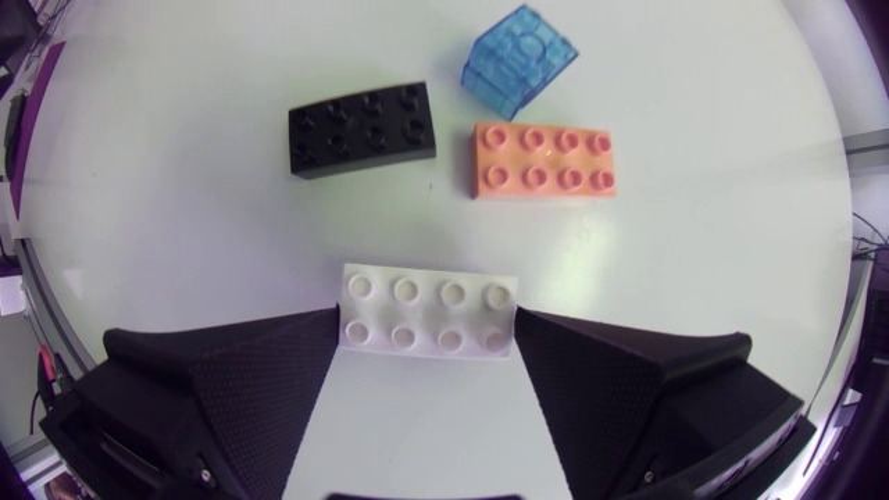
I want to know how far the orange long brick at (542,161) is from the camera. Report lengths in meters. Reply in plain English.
The distance between the lens and the orange long brick at (542,161) is 0.121m.
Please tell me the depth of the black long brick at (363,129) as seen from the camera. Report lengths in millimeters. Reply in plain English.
Relative to the camera, the black long brick at (363,129) sits at a depth of 122mm.
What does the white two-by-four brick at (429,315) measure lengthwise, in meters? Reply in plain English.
Measured along its longest side, the white two-by-four brick at (429,315) is about 0.063m.
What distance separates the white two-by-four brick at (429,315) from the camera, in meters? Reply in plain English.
In camera coordinates, the white two-by-four brick at (429,315) has a depth of 0.110m.
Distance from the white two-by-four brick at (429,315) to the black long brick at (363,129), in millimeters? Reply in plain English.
The black long brick at (363,129) and the white two-by-four brick at (429,315) are 78mm apart.
